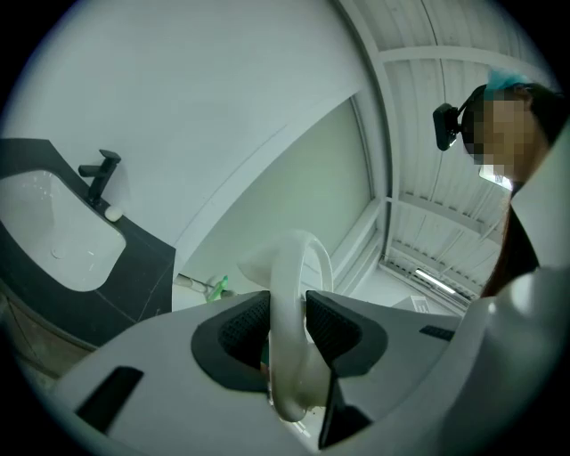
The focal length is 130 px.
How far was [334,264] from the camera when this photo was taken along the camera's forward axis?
175.8 centimetres

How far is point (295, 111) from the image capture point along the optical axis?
57.2cm

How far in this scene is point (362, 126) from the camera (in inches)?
44.28

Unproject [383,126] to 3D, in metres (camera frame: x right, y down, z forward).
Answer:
(1.090, -1.128, 1.110)

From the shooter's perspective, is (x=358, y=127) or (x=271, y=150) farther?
(x=358, y=127)

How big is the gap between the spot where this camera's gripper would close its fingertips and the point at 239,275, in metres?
0.979

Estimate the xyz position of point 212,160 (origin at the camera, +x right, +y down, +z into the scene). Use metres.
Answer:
(-0.298, -0.267, 0.471)

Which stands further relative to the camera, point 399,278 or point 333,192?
point 399,278

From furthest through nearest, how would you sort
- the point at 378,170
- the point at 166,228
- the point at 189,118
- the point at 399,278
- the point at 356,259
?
1. the point at 399,278
2. the point at 356,259
3. the point at 378,170
4. the point at 166,228
5. the point at 189,118

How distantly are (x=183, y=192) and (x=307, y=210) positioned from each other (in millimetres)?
902

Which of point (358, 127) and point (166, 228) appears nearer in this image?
point (166, 228)

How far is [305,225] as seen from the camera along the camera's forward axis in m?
1.202

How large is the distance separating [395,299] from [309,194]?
5012 mm

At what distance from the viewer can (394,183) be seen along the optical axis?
153.2 cm

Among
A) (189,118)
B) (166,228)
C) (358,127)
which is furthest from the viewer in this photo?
(358,127)

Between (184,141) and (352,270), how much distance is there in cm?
294.3

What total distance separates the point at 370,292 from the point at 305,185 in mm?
4801

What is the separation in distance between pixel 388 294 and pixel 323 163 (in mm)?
4982

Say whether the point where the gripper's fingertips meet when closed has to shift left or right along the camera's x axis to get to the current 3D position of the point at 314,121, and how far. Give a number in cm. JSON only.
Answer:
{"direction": "right", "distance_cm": 15.7}

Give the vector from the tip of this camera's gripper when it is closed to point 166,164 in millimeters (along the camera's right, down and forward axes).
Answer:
(-450, -285, 264)

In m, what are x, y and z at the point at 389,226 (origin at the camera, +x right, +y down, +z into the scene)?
(2.151, -0.003, 2.410)

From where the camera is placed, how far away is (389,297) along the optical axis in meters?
3.573

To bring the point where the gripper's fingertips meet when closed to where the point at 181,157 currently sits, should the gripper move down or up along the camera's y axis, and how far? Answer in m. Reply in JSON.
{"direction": "up", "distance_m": 0.316}

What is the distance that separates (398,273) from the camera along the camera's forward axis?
3.622 metres

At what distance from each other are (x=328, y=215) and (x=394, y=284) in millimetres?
4578

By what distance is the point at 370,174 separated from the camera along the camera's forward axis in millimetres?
1590

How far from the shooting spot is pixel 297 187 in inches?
38.07
